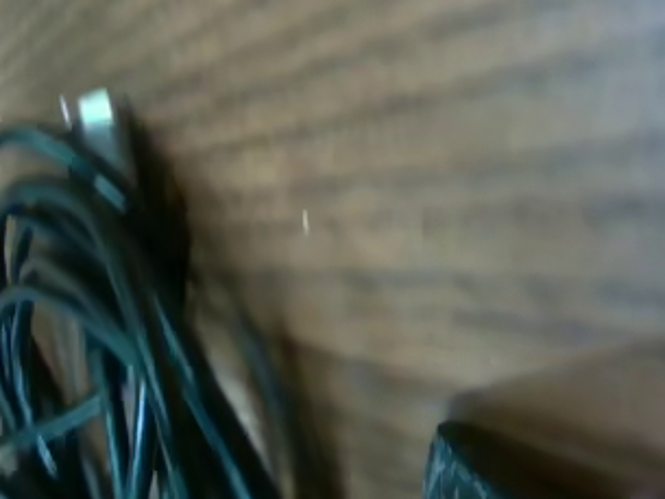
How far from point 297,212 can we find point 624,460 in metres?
0.053

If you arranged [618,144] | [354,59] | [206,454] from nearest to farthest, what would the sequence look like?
[618,144], [354,59], [206,454]

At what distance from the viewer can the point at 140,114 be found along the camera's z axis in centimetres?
13.4

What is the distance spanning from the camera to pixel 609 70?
74mm

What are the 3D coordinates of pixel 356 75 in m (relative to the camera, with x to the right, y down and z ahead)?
(0.003, -0.023, 0.095)

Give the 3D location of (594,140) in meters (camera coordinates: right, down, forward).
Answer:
(0.026, -0.011, 0.076)

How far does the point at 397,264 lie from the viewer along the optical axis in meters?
0.099

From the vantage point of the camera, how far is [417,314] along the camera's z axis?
3.89 inches

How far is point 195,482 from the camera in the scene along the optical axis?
119 millimetres

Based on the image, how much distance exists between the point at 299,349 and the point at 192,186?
0.036m

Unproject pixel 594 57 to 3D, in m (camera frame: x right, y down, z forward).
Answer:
(0.025, -0.019, 0.074)

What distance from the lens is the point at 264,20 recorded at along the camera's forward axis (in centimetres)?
10.4

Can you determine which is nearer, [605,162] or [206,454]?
[605,162]

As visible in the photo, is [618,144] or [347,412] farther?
[347,412]

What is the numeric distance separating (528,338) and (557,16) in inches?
1.43

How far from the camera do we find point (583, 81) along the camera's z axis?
0.248 ft

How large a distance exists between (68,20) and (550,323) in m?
0.118

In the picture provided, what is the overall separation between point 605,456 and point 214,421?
0.059 meters

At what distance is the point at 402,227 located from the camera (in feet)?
0.317

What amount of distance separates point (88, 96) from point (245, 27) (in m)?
0.056

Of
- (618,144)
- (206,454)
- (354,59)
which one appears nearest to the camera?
(618,144)

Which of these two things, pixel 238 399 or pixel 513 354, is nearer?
pixel 513 354

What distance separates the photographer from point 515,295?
88 mm
